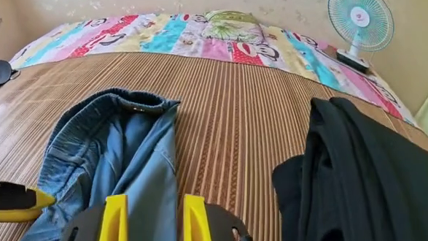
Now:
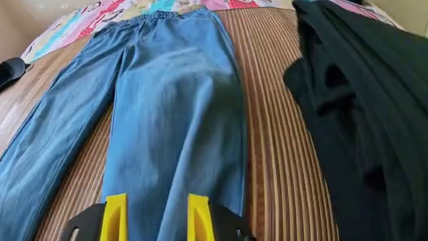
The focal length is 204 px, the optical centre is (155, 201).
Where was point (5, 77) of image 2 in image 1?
out of view
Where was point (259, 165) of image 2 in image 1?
out of view
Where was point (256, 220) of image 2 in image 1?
out of view
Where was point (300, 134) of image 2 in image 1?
out of view
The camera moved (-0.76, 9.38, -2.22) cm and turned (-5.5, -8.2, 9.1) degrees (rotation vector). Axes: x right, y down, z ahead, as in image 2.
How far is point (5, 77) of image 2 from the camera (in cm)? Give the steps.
Match in image 1: out of view, so can't triangulate
Depth by eye ≈ 70.2 cm
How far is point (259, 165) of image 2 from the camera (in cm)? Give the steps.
Match in image 1: out of view, so can't triangulate
Depth by eye ≈ 22.0 cm
